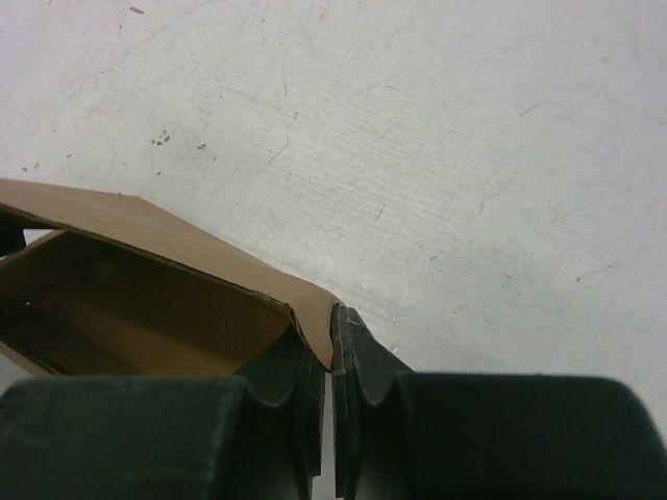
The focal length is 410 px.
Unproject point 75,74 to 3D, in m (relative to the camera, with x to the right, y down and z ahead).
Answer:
(-0.165, -0.112, 0.261)

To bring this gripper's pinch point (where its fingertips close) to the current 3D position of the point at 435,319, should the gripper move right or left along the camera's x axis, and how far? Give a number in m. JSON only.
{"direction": "right", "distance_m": 0.052}

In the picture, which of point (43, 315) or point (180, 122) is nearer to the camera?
point (43, 315)

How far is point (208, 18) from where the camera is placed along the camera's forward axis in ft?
0.893

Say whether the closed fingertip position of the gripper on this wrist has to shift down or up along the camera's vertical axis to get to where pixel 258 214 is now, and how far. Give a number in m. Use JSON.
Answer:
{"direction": "up", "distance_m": 0.037}

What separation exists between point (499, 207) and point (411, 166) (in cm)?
5.1

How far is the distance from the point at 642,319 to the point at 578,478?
8.17 inches

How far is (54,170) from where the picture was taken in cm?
23.7

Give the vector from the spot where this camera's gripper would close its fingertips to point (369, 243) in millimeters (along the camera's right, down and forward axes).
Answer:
(22, -21, 61)

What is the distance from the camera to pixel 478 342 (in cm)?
19.0

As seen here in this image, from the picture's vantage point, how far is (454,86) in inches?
9.51

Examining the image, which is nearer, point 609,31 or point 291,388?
point 291,388

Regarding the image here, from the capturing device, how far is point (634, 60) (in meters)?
0.241

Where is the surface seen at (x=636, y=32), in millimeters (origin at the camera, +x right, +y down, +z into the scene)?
(186, -132, 248)

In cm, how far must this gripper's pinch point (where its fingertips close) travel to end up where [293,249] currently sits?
6.7

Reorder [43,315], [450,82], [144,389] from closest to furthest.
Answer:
[144,389] → [43,315] → [450,82]

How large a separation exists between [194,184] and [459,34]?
7.36 inches

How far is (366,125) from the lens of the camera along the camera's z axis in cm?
23.5

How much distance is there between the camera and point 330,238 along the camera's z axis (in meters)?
0.212

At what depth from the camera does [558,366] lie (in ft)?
0.605

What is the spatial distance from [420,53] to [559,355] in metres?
0.188

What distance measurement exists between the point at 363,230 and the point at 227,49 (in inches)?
6.01

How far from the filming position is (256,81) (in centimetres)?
25.1

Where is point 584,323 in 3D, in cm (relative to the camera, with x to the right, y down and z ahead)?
(11.8, 3.5, 19.0)

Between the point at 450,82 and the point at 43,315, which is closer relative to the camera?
the point at 43,315

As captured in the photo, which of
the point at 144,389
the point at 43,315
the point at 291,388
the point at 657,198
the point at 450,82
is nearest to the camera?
the point at 144,389

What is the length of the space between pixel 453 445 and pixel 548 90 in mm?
262
